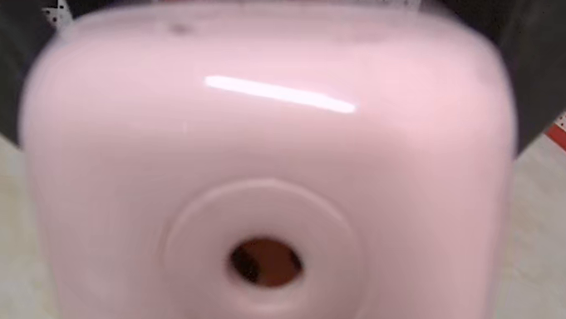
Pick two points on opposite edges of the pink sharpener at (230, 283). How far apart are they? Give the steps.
True span ≈ 5.0 cm
Endpoints: (54, 281), (494, 286)
Span in the image = sqrt((494 - 54)^2 + (286 - 281)^2) = 440 px
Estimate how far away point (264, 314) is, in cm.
6.2
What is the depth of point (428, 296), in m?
0.061
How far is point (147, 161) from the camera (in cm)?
5.5
